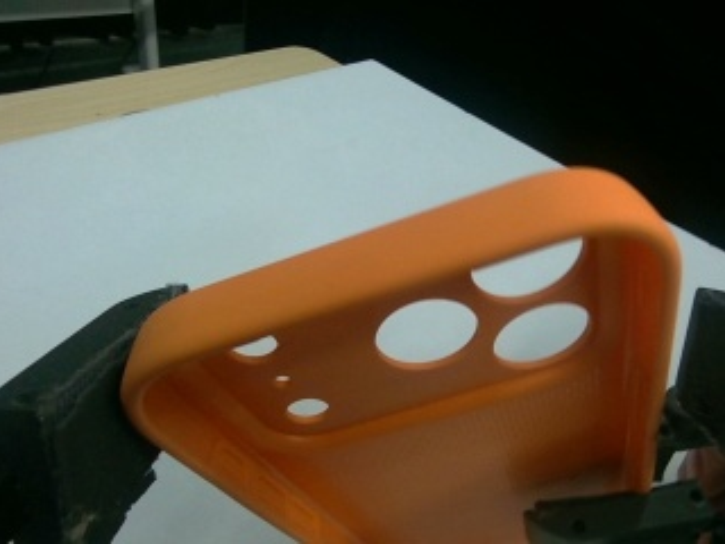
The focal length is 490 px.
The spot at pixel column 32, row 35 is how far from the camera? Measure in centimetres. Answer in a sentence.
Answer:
The picture puts the spot at pixel column 32, row 35 at a depth of 171.1 cm.
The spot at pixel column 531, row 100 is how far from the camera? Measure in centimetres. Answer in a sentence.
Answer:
The picture puts the spot at pixel column 531, row 100 at a depth of 106.2 cm.
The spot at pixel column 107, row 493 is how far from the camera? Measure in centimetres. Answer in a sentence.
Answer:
The picture puts the spot at pixel column 107, row 493 at a depth of 6.8 cm.
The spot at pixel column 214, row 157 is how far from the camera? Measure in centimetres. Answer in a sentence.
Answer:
The picture puts the spot at pixel column 214, row 157 at a depth of 33.8 cm.
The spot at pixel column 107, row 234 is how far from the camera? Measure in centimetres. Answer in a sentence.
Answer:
The picture puts the spot at pixel column 107, row 234 at a depth of 27.1 cm.
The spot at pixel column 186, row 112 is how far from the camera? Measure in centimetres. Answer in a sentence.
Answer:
The picture puts the spot at pixel column 186, row 112 at a depth of 37.3 cm.
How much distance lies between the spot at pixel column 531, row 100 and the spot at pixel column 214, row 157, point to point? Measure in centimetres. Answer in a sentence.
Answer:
A string stretched from the spot at pixel column 531, row 100 to the spot at pixel column 214, row 157 would measure 91.5 cm.
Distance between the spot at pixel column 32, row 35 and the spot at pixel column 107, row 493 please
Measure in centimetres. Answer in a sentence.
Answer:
The Euclidean distance from the spot at pixel column 32, row 35 to the spot at pixel column 107, row 493 measures 212.4 cm.
